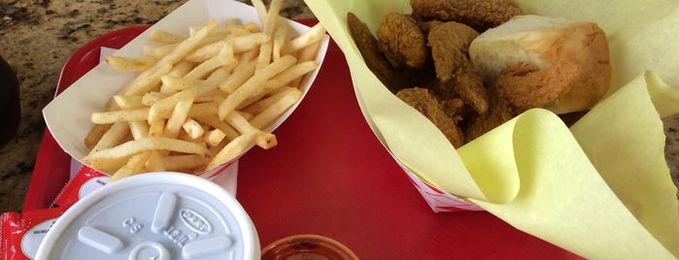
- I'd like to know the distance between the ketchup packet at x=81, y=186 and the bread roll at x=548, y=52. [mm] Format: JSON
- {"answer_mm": 257}
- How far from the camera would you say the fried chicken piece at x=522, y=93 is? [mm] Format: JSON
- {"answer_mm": 391}
